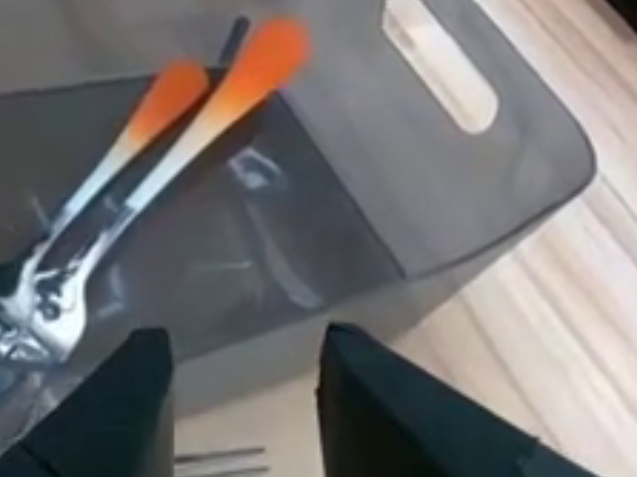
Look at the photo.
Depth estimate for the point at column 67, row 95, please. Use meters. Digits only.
0.309
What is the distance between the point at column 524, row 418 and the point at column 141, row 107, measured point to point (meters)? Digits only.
0.163
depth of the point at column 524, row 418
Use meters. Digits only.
0.319
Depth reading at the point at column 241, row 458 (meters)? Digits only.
0.260
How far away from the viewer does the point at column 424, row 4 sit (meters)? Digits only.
0.307
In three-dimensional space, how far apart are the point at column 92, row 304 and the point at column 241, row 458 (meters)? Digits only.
0.060
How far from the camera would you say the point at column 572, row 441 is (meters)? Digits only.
0.323
